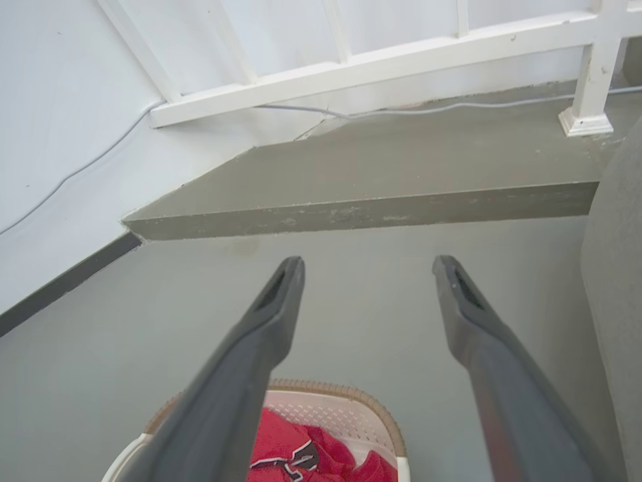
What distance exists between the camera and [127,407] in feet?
1.86

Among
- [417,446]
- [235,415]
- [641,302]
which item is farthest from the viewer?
[417,446]

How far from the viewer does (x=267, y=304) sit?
0.292 feet

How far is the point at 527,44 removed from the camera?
44.6cm

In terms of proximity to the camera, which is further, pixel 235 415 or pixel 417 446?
pixel 417 446

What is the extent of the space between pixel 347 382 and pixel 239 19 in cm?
75.9

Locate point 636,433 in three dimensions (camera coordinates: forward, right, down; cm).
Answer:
(20.4, 22.7, 13.9)

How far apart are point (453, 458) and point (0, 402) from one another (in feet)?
2.82

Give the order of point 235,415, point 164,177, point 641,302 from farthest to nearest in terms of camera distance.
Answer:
point 164,177 → point 641,302 → point 235,415

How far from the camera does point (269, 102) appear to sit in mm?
641

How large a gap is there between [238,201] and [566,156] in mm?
628

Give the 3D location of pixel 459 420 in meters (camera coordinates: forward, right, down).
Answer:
(0.371, 0.165, 0.214)

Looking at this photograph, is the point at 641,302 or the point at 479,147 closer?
the point at 641,302

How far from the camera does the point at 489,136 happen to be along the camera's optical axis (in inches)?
23.22

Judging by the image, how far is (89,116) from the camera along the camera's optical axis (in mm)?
706

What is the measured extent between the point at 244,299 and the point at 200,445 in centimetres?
59.1

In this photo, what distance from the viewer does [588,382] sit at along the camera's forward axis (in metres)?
0.34

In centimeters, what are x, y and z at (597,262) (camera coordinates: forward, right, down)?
(28.1, 26.3, 2.1)

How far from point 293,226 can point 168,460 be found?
64.5cm

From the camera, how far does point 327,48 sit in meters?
0.76

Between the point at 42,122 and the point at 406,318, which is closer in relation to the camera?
the point at 406,318

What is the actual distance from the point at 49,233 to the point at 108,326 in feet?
0.89

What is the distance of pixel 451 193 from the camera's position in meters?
0.53
